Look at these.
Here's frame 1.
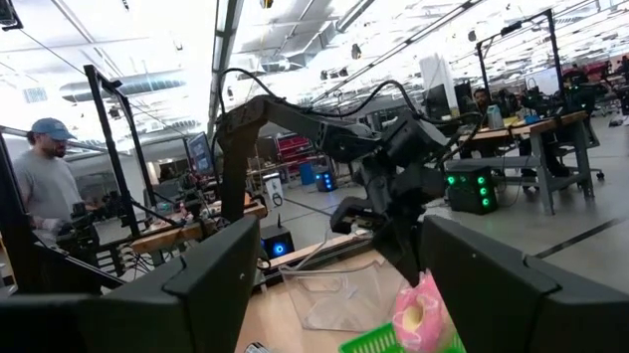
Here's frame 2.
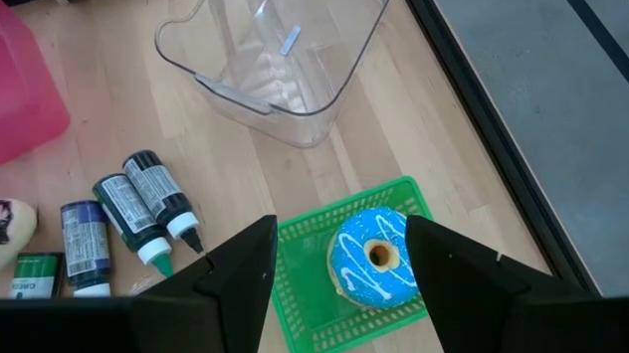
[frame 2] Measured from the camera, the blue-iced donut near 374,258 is 0.28 meters away.
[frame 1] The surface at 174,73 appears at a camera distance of 5.00 meters.
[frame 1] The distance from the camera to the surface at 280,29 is 4.69 meters.
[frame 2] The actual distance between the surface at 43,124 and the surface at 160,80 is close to 0.13 meters.
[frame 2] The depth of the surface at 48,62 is 0.39 meters.
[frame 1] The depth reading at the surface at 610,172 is 3.64 meters.
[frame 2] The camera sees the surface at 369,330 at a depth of 0.26 meters.
